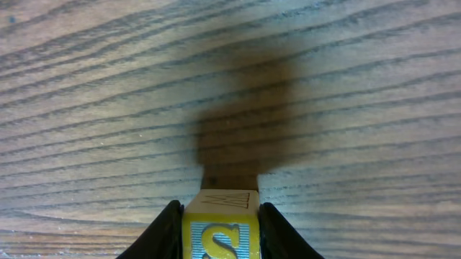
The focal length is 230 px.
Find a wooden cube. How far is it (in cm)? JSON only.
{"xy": [220, 216], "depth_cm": 7.7}
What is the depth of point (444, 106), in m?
0.10
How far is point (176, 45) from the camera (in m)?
0.10
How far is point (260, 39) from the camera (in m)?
0.10
